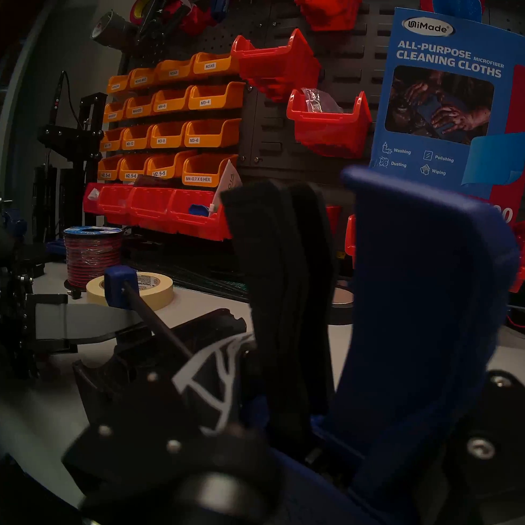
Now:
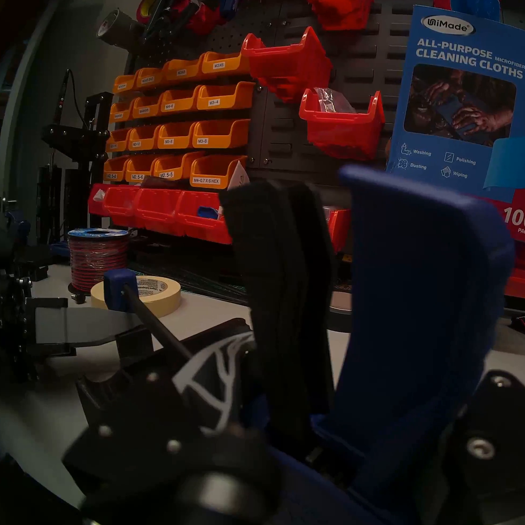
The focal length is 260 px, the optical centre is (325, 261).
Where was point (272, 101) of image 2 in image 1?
[262, 101]
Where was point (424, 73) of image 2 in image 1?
[404, 74]
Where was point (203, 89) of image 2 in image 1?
[195, 89]
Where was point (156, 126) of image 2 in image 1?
[149, 126]
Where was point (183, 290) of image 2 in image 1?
[175, 285]
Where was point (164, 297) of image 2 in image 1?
[157, 291]
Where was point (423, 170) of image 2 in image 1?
[403, 168]
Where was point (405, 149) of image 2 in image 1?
[387, 148]
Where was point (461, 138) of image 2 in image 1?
[440, 137]
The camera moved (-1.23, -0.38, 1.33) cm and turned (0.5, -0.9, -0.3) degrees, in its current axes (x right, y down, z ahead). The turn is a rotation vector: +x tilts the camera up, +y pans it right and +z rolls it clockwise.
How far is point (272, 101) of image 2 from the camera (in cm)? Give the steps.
Match in image 1: (262, 101)
Lens distortion: too large to triangulate
Depth by eye ≈ 50.8 cm
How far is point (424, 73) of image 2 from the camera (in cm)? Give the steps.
Match in image 1: (404, 74)
Lens distortion: too large to triangulate
Depth by eye ≈ 24.7 cm
